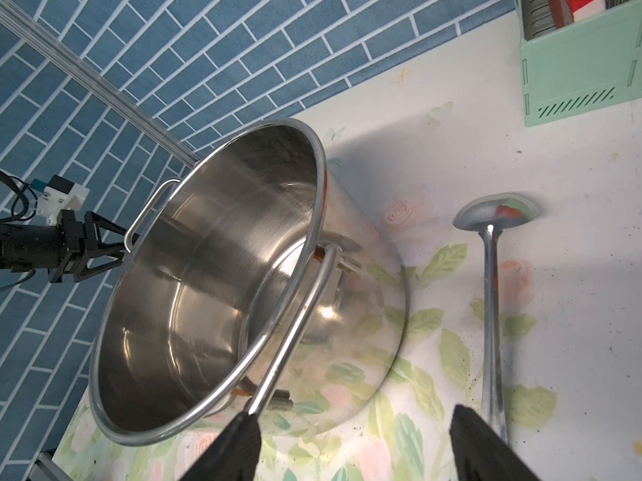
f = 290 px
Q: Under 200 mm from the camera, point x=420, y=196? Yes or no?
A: No.
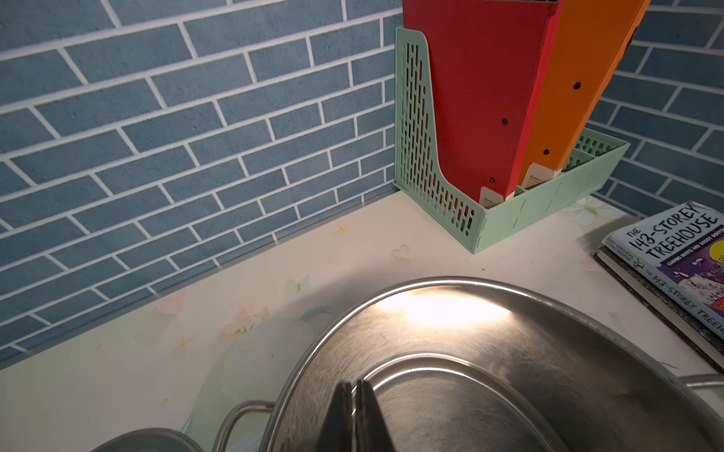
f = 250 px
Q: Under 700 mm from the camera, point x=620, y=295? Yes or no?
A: Yes.
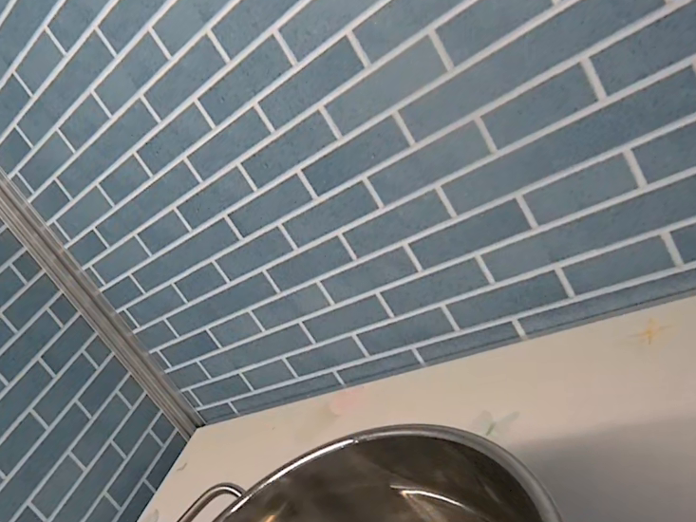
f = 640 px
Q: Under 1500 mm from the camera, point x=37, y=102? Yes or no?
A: Yes.
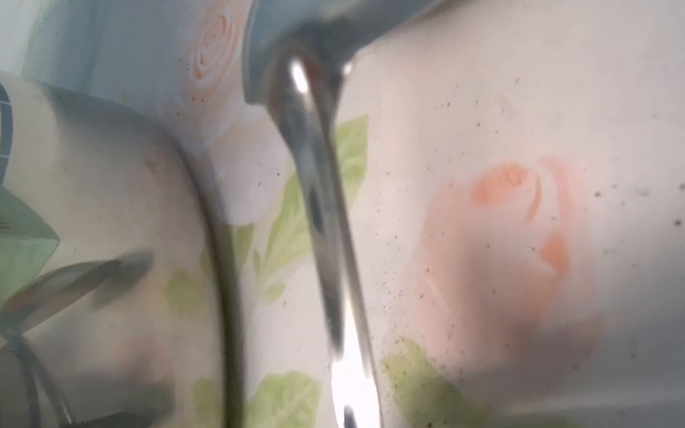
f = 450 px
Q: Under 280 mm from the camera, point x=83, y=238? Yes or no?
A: Yes.
